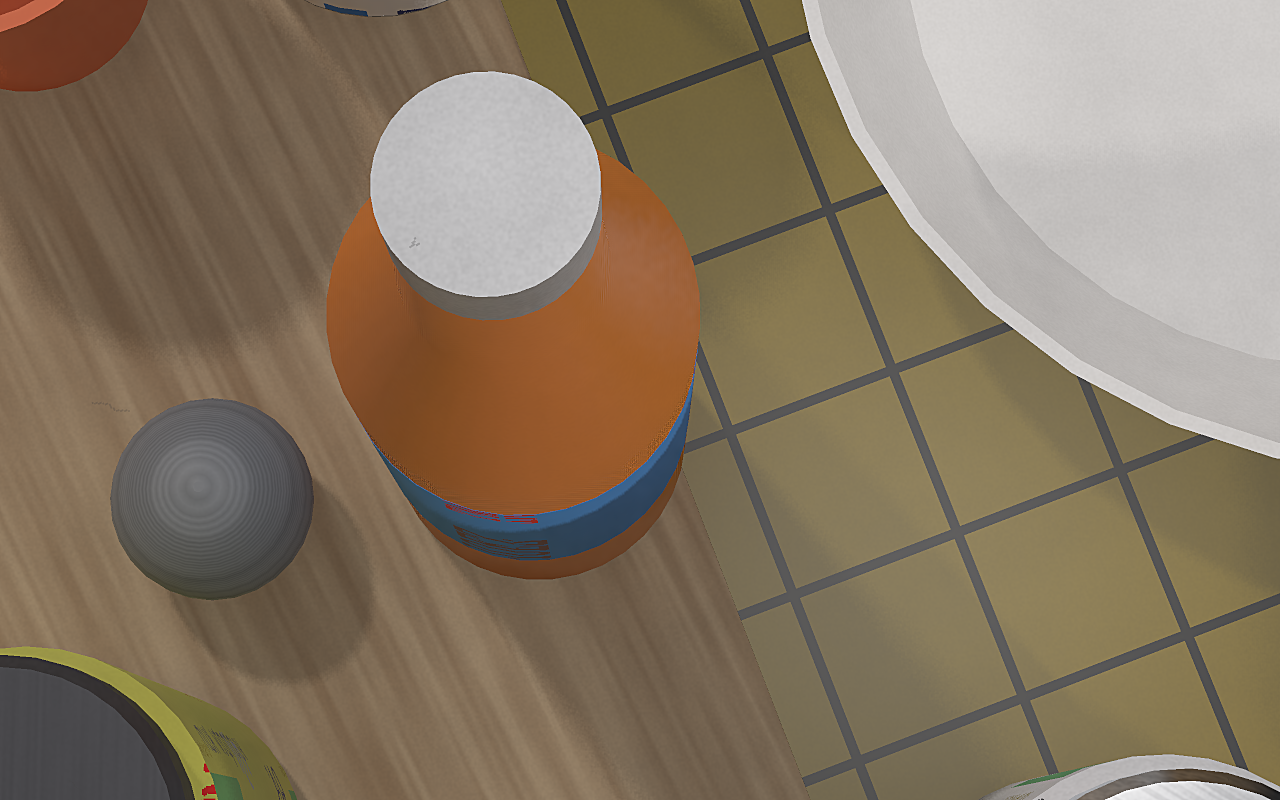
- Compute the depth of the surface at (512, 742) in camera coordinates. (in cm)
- 61.4 centimeters.
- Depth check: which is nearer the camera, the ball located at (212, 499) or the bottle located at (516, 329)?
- The bottle.
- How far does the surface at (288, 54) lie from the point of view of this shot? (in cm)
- 63.6 centimeters.
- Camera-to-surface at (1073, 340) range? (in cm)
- 58.7 centimeters.
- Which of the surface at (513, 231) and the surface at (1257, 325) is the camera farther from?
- The surface at (1257, 325).
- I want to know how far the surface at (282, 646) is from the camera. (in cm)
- 61.7 centimeters.
